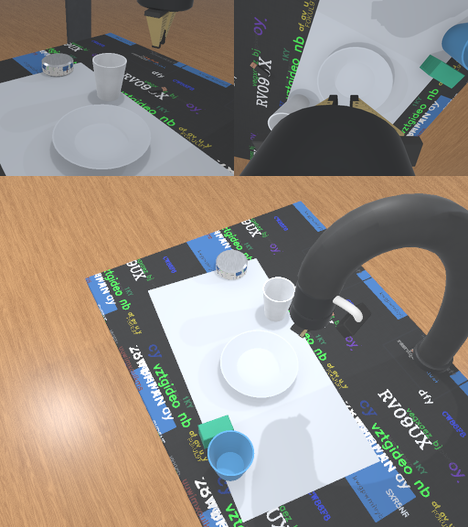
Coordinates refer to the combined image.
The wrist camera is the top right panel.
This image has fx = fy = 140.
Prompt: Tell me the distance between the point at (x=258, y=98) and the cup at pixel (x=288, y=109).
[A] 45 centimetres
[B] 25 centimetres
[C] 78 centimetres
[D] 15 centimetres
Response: [D] 15 centimetres

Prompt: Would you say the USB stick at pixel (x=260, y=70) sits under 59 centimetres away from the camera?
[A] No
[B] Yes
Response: [B] Yes

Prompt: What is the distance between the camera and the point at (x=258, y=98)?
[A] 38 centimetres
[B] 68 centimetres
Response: [A] 38 centimetres

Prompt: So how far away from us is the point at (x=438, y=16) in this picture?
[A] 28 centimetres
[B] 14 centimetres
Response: [A] 28 centimetres

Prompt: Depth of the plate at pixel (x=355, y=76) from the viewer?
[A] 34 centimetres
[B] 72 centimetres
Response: [A] 34 centimetres

